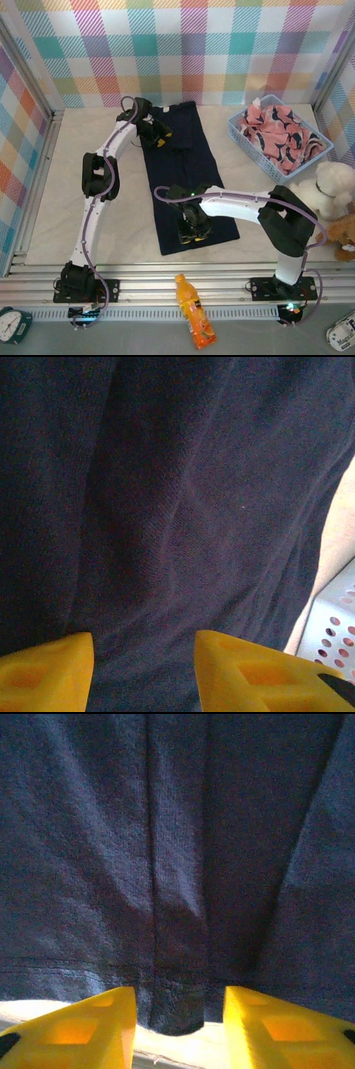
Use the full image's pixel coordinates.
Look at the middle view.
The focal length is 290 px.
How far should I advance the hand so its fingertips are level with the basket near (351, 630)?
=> 12.7 cm.
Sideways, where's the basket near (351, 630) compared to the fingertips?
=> That's 19.1 cm to the right.
